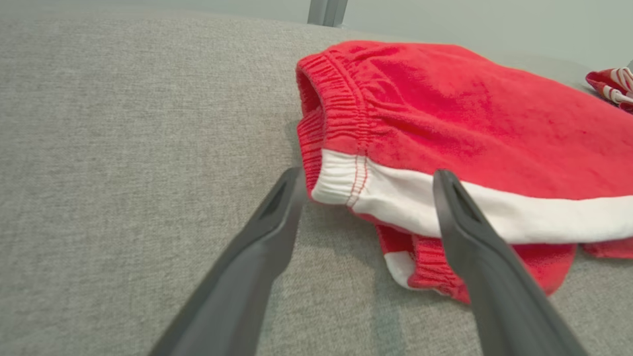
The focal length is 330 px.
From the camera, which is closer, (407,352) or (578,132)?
(407,352)

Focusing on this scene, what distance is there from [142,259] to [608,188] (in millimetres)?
221

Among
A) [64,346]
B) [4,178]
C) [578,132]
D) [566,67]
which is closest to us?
[64,346]

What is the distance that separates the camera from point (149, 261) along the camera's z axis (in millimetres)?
126

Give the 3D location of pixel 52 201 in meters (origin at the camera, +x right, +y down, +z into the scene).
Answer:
(-0.102, 0.009, 0.135)

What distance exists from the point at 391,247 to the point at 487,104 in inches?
3.46

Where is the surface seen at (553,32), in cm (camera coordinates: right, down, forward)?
(61.2, -37.9, 73.7)

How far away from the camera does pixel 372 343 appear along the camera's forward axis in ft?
0.395

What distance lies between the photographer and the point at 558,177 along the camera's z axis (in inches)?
5.79

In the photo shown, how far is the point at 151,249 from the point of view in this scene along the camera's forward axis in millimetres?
129

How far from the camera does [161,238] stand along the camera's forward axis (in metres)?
0.132

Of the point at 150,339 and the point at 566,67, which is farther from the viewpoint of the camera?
the point at 566,67

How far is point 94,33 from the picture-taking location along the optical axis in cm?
22.1

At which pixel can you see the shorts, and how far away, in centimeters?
(494,126), 15.2 centimeters

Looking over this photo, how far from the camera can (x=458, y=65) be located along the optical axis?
15.5cm

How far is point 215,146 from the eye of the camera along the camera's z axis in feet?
0.550

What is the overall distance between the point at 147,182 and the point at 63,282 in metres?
0.047

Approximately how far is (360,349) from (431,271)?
3.8cm
